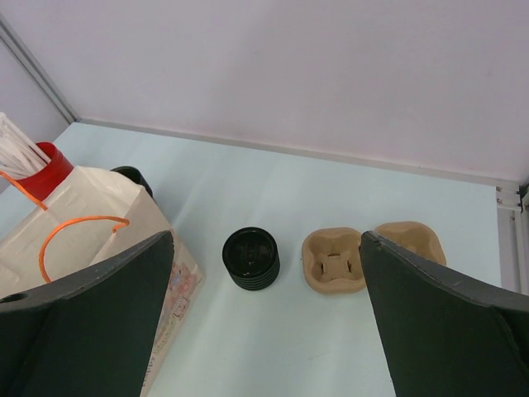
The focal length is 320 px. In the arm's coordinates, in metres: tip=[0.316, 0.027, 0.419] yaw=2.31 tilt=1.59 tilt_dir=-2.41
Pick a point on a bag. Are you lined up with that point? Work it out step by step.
Bag: at (94, 194)
Where the gripper would land if it went straight down: (303, 393)
Gap right in the image ≈ -0.255 m
Gap up in the image ≈ 0.201 m
Image right, in the arm's axes = (cos(yaw), sin(yaw)) = (cos(2.31), sin(2.31)) = (-0.674, 0.739)
Image up, in the arm's axes = (-sin(yaw), cos(yaw)) = (-0.739, -0.674)
Move = gap right × image right + gap up × image up = -0.255 × (-0.674, 0.739) + 0.201 × (-0.739, -0.674) = (0.023, -0.324) m
Target = tip + move = (0.316, 0.027) + (0.023, -0.324) = (0.339, -0.297) m
Length of the move = √(0.023² + (-0.324)²) = 0.325 m
Lined up (within 0.02 m)? 0.325 ≥ 0.02, so no
